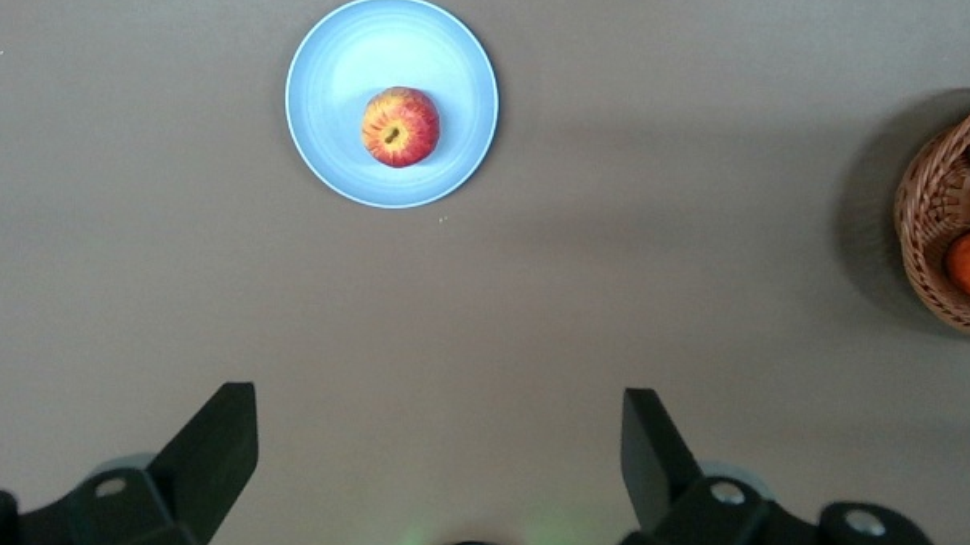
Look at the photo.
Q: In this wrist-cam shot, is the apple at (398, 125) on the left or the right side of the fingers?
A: left
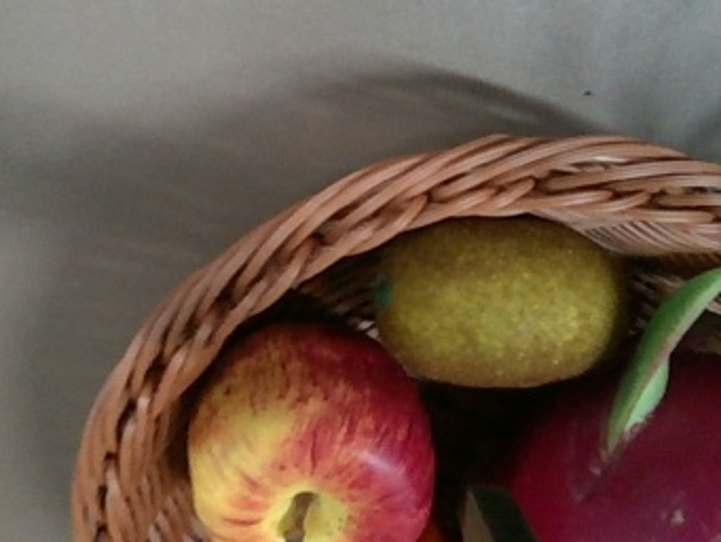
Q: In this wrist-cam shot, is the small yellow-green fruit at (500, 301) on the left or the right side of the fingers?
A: right
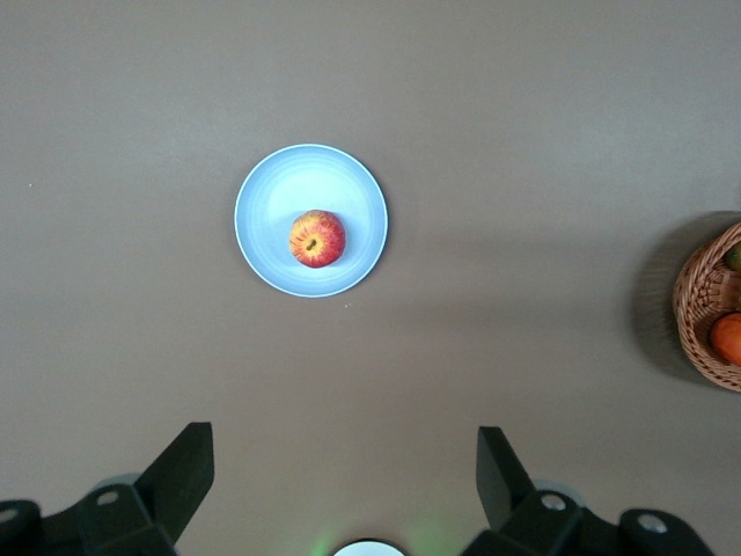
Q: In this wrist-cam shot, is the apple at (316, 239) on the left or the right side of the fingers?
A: left
